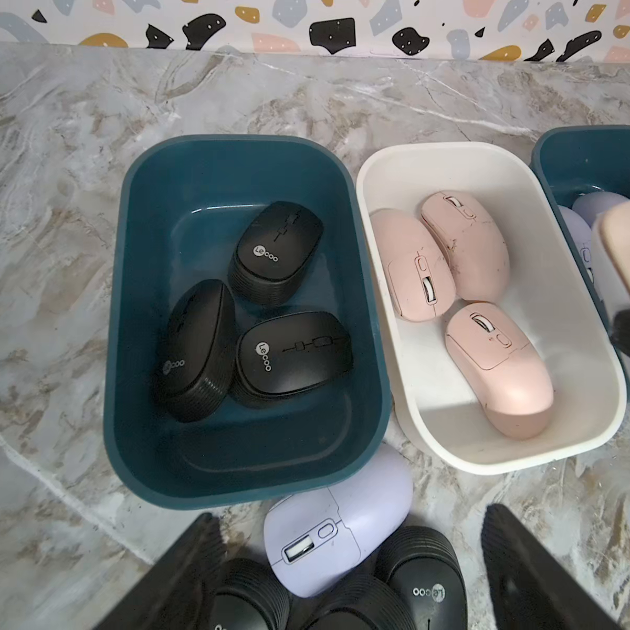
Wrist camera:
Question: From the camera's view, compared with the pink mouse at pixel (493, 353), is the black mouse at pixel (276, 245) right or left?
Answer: Left

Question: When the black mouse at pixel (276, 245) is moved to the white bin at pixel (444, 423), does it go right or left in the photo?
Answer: Right

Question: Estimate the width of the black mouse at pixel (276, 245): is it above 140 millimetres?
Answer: No

